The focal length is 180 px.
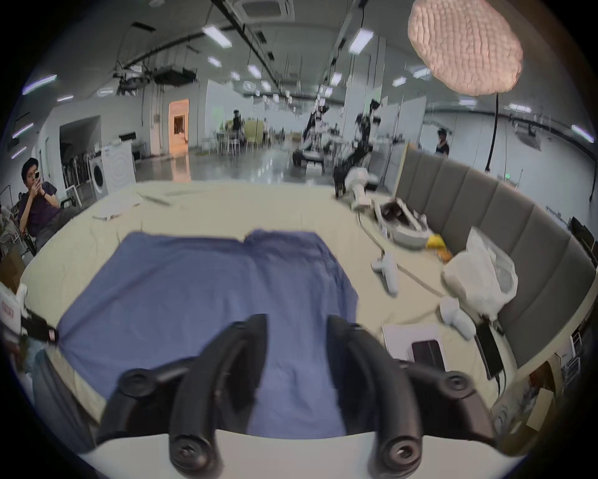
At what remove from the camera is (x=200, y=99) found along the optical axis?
14.490 ft

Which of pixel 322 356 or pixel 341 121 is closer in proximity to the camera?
pixel 322 356

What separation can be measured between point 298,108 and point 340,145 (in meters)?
3.54

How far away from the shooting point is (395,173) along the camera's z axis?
2690 mm

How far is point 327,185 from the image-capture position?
2769mm

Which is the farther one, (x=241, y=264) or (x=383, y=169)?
(x=383, y=169)

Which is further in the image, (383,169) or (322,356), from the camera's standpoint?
(383,169)

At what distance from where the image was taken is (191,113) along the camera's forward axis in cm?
465.9

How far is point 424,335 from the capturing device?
272mm

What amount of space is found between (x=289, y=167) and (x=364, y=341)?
154.28 inches

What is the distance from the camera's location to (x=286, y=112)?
17.979ft

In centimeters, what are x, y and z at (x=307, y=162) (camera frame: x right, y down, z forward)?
(17.9, -165.4, 358.1)

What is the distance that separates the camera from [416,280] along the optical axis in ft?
1.35

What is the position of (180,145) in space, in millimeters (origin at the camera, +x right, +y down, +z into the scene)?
(-4745, -3767, 5376)

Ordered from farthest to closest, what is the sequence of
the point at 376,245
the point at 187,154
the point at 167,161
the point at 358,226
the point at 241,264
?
1. the point at 187,154
2. the point at 167,161
3. the point at 358,226
4. the point at 376,245
5. the point at 241,264

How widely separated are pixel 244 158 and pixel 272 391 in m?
4.81

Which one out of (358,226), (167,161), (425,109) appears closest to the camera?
(358,226)

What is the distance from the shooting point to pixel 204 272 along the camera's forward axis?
35.9 centimetres

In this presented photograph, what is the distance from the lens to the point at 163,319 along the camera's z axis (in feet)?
0.79

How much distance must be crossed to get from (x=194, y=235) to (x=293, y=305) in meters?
0.35

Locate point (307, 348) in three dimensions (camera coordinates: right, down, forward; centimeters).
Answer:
(1.3, 17.7, 25.4)

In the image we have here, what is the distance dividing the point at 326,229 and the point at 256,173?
2.85 meters

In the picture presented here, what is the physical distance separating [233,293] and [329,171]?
3.74 m
